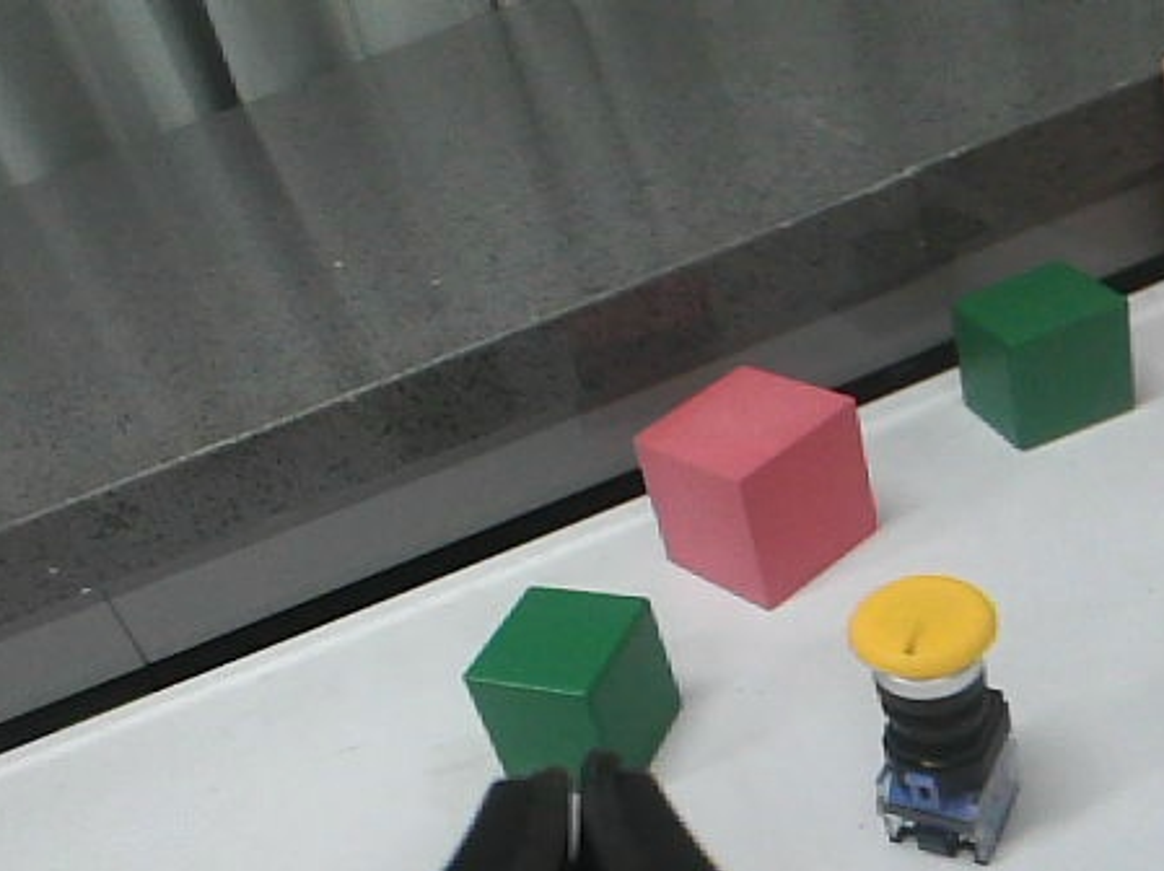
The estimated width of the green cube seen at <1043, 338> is 2.7in.
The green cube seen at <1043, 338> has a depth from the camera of 18.9in.
